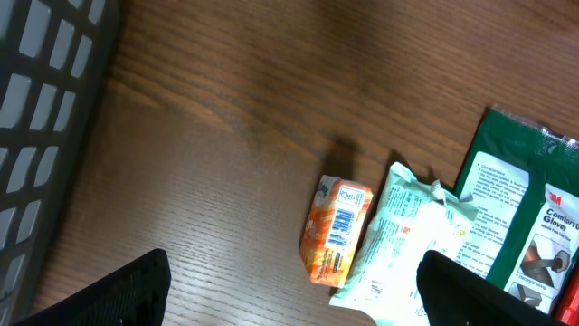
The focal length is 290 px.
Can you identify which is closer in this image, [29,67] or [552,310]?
[29,67]

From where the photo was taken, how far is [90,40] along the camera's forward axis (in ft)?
0.61

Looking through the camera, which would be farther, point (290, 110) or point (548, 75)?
point (548, 75)

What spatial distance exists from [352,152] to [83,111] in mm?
211

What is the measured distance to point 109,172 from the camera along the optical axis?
23.7cm

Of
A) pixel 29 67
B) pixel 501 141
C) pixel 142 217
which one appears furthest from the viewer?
pixel 501 141

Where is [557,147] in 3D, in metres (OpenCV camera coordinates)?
(0.246, -0.015, 0.269)

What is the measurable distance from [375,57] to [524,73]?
145 millimetres

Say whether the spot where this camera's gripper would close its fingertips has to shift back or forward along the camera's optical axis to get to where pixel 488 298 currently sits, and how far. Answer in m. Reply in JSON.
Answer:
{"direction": "back", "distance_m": 0.032}

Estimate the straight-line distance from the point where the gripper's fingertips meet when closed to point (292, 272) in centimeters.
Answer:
17.0

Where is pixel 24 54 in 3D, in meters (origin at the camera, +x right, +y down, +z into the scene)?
(-0.126, -0.051, 0.137)

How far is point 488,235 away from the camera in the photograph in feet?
0.84

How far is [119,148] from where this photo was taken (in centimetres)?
23.8

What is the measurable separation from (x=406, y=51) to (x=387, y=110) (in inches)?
2.22

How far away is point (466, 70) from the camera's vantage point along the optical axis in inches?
10.49

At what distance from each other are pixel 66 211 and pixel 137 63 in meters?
0.13

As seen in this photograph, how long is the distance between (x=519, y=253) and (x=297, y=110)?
23.2 cm

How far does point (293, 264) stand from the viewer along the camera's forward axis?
254 millimetres

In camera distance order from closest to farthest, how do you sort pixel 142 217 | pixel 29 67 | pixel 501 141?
1. pixel 29 67
2. pixel 142 217
3. pixel 501 141

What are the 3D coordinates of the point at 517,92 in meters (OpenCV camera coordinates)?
(0.211, -0.066, 0.272)

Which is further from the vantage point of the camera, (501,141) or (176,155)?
(501,141)

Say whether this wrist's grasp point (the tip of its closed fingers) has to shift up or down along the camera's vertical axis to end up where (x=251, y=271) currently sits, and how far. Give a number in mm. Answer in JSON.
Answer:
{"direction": "down", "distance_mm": 59}

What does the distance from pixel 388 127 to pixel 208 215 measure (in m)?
0.17

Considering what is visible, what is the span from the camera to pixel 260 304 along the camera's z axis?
0.25 meters

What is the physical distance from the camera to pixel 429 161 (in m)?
0.26

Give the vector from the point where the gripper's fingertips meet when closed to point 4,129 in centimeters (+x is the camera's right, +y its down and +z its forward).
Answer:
(-13.6, -4.9, 4.3)

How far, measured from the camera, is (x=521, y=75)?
0.892ft
